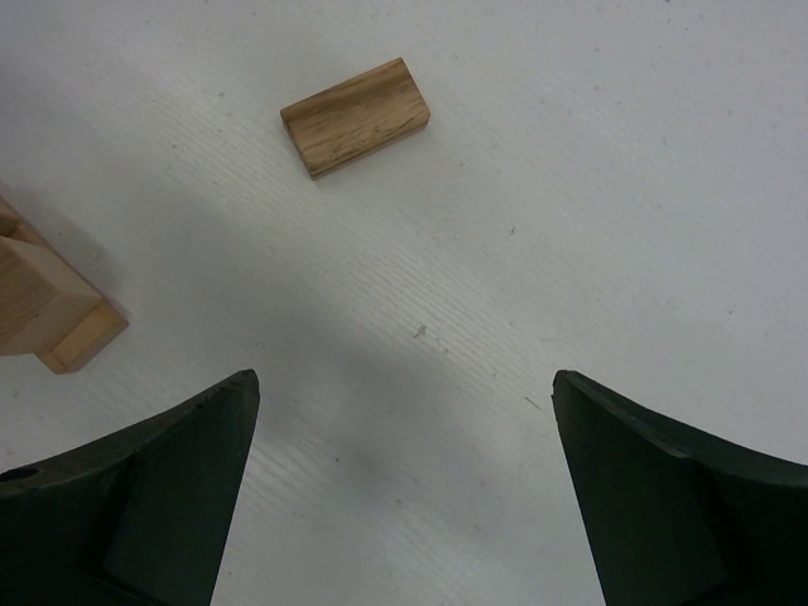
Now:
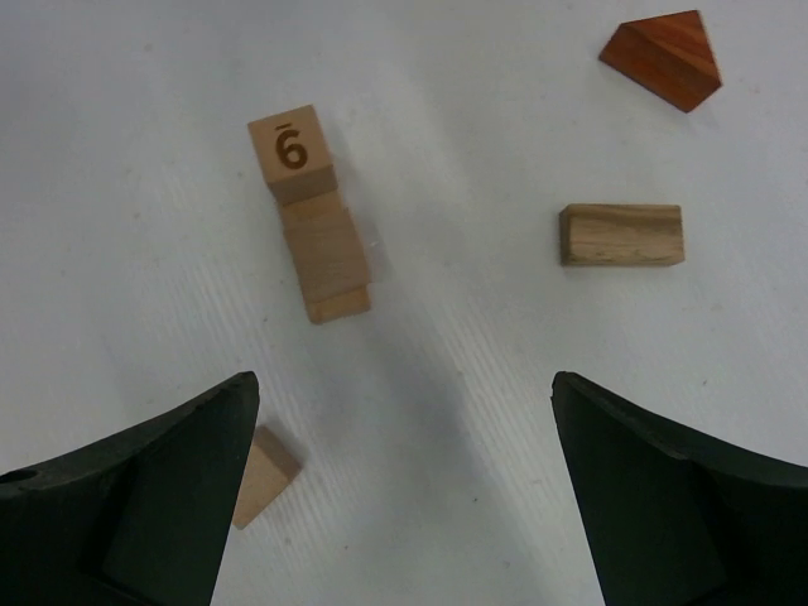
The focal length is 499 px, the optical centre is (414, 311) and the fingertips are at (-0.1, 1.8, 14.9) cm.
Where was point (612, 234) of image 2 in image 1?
[341, 122]
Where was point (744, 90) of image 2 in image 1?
out of view
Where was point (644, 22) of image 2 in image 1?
out of view
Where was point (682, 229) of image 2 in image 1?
[413, 81]
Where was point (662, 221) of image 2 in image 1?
[388, 83]
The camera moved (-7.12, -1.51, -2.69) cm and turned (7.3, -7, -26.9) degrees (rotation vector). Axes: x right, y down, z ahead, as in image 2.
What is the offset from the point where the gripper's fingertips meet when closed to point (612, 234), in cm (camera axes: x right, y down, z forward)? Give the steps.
Match in image 1: (341, 122)
Lens distortion: small
With the camera's turn undone = (341, 122) rotated by (-7.3, 7, 26.9) degrees = (477, 192)
Disparity in x = 477 − 612 = -135 px
Pixels from centre = 477 − 414 = 63 px
Depth = (focal length × move right − pixels from centre × move ahead) ÷ disparity = (499 × (-7.12) − 63 × (-2.69)) ÷ (-135) = (-3552.88 − (-169.47)) ÷ (-135) = -3383.41 ÷ (-135) = 25.1 cm
Right of the camera = (x − centre x) × depth ÷ focal length = (612 − 414) × 25.1 ÷ 499 = 10.0 cm
Down from the camera = (y − centre y) × depth ÷ focal length = (234 − 311) × 25.1 ÷ 499 = -3.9 cm
From the fingertips = (right, down, depth) − fingertips = (10.0, -3.9, 25.1) − (-0.1, 1.8, 14.9) = (10.1, -5.7, 10.2) cm
Between the fingers? no
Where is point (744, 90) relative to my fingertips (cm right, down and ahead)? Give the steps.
Match in image 1: out of view, so can't triangulate
Depth by eye ≈ 27.8 cm
Right of the camera ≈ 18.7 cm
Down from the camera ≈ -12.5 cm
From the fingertips = (right, down, depth) − fingertips = (18.7, -12.5, 27.8) − (-0.1, 1.8, 14.9) = (18.8, -14.3, 12.9) cm
Between the fingers? no
